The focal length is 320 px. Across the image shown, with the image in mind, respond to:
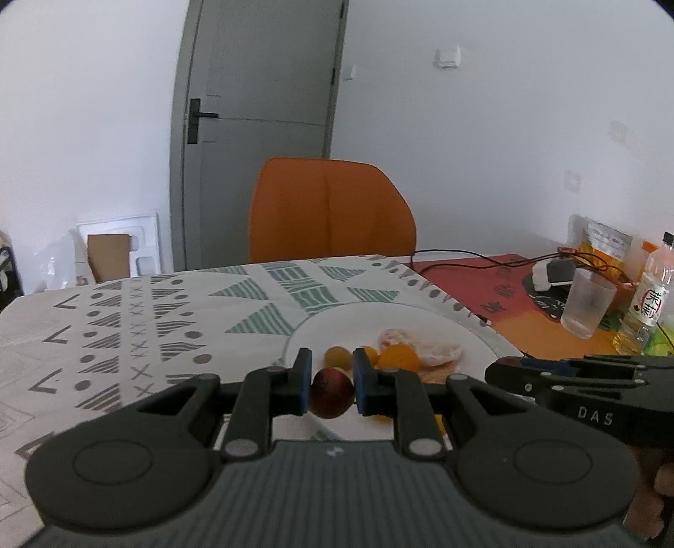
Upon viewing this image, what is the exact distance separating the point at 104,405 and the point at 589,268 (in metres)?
0.792

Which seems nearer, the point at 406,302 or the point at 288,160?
the point at 406,302

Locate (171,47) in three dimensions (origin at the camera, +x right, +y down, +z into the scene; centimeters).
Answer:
(-80.5, -115.2, 105.8)

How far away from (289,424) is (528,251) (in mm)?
862

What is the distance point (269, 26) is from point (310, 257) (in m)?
1.390

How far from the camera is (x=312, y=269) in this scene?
1.663 ft

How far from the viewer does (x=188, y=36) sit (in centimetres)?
105.9

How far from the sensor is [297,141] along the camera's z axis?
63.36 inches

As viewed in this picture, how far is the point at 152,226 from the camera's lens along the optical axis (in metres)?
1.398

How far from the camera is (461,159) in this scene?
0.969m

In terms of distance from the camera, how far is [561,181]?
665mm

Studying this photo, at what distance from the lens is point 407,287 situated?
48.1 cm

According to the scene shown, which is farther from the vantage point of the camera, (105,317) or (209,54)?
(209,54)

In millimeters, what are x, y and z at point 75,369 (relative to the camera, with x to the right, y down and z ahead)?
(-260, 87, 224)

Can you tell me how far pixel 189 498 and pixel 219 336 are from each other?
295mm

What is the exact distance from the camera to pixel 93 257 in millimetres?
1249

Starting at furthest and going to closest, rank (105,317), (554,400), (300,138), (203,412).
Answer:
1. (300,138)
2. (105,317)
3. (554,400)
4. (203,412)

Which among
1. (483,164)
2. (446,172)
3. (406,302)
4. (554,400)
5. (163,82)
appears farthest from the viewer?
(163,82)

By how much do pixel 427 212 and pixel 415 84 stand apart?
1.810 feet

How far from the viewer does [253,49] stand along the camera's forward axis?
1253 millimetres

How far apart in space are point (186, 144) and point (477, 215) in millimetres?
1351

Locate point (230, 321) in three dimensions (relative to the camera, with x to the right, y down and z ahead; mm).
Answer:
(-121, 45, 347)

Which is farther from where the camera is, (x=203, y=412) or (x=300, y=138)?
(x=300, y=138)
